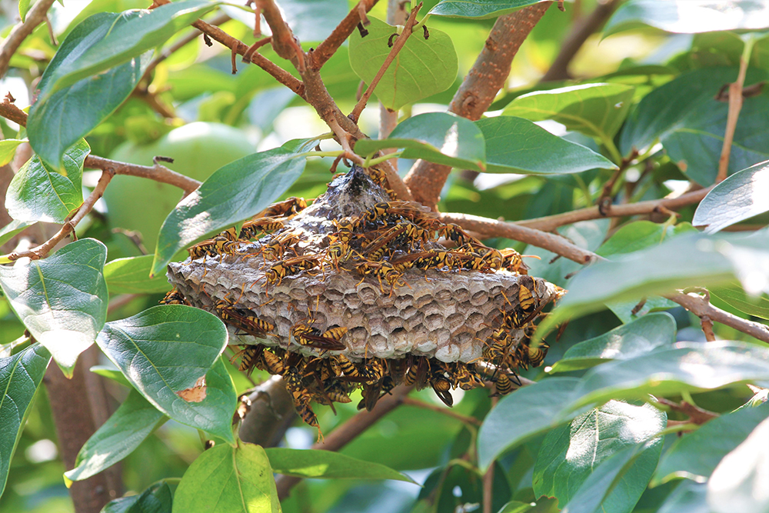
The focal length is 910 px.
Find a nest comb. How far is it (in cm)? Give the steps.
Location: (353, 298)
Edge pixels: (168, 268), (559, 295)
Span in pixels = √((559 - 168)² + (295 - 268)²) = 392 px
Physical span ≈ 14.8 cm
Distance = focal length · physical span / span in pixels = 910 · 14.8 / 392 = 34.4 cm
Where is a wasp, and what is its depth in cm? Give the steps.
Location: (318, 337)
Edge pixels: (291, 331), (346, 346)
Span in pixels = √((346 - 291)² + (346 - 331)²) = 57 px
Physical span ≈ 2.1 cm
Distance = focal length · physical span / span in pixels = 910 · 2.1 / 57 = 33.5 cm
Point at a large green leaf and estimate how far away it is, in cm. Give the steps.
Location: (231, 198)
Edge pixels: (152, 264), (314, 141)
Span in pixels = √((314 - 152)² + (264 - 141)²) = 203 px
Physical span ≈ 6.4 cm
Distance = focal length · physical span / span in pixels = 910 · 6.4 / 203 = 28.7 cm
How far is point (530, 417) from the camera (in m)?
0.24
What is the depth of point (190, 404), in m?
0.29
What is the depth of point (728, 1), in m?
0.41
